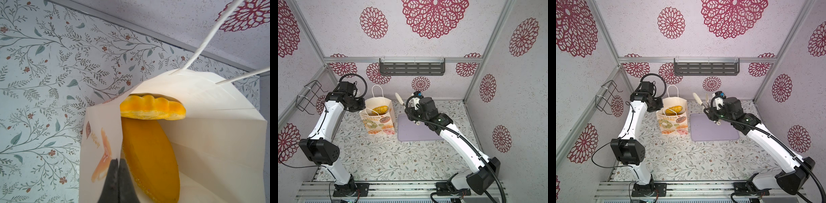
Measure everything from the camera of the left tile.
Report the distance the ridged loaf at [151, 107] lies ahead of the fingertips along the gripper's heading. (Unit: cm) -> The axial distance from the jaws to the ridged loaf at [151, 107] is 8.4 centimeters.
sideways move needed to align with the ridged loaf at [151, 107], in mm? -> The horizontal offset in the image from the tool tip to the ridged loaf at [151, 107] is 50 millimeters to the right.
